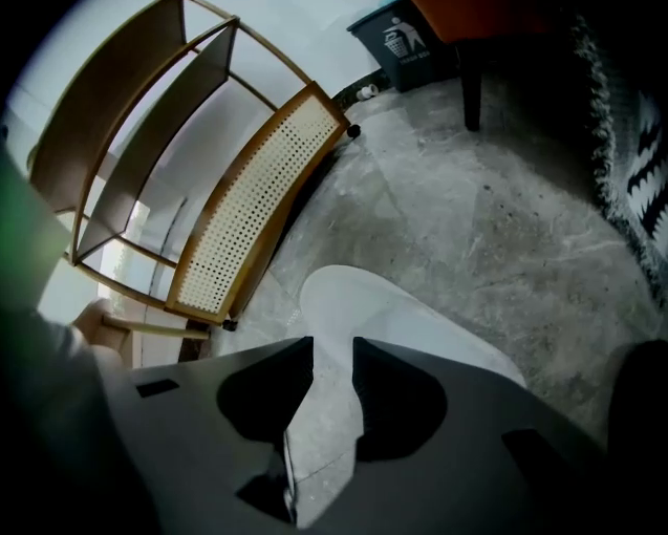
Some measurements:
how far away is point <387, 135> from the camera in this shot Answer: 29.5 cm.
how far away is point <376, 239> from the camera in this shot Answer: 20.8 cm.
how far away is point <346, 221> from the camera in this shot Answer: 26.2 cm.
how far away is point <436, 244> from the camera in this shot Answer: 15.3 cm.
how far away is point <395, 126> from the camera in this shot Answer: 29.1 cm.
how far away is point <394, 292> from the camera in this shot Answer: 16.4 cm.
